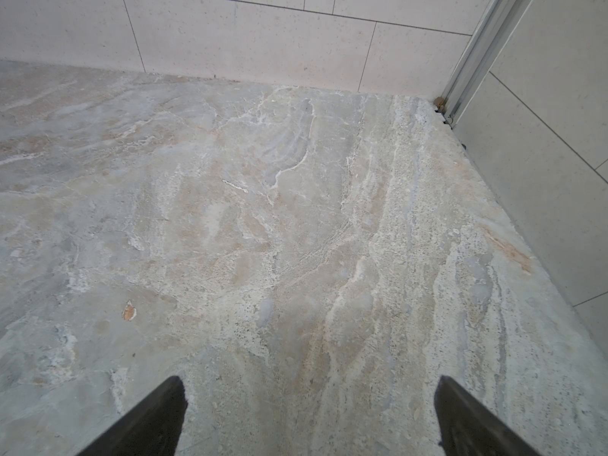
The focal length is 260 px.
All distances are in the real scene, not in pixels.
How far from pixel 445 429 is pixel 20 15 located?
512 millimetres

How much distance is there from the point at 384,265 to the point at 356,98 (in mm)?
267

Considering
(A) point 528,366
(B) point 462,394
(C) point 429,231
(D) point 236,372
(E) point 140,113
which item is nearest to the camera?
(B) point 462,394

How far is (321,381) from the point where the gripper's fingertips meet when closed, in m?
0.071

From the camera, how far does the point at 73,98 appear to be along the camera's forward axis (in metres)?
0.292

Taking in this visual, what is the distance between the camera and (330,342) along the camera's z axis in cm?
16.9

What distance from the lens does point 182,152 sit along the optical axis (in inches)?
10.22

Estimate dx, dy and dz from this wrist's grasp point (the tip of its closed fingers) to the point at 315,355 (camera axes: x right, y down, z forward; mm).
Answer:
(7, 22, 70)

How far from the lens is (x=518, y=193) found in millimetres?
304

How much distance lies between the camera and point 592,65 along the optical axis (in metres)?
0.244

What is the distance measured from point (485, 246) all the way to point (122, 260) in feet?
1.002

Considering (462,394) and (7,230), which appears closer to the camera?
(462,394)

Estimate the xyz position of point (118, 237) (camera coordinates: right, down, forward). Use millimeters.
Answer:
(-141, 7, 195)

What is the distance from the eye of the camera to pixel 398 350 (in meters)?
0.171

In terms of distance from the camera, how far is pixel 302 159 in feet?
0.919

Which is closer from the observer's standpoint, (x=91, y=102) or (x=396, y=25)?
(x=91, y=102)

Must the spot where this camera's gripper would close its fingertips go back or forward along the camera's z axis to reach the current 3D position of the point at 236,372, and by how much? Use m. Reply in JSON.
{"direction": "forward", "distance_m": 0.058}

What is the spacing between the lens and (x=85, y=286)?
0.170 m

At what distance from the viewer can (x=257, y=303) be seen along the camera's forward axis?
0.178 m

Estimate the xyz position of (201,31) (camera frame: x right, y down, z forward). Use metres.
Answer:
(-0.129, -0.229, 0.334)

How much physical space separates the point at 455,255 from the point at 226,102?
0.999 feet

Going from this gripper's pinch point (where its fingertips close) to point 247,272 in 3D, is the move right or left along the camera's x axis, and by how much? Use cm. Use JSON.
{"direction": "left", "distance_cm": 4.4}

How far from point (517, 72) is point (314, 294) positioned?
0.354 m

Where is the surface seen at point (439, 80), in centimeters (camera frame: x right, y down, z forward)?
(21.0, -21.3, 40.8)

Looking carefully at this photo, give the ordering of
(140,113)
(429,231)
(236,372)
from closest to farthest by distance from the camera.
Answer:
(236,372), (429,231), (140,113)

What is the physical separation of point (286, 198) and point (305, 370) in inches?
5.46

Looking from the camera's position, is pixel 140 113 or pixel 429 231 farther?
pixel 140 113
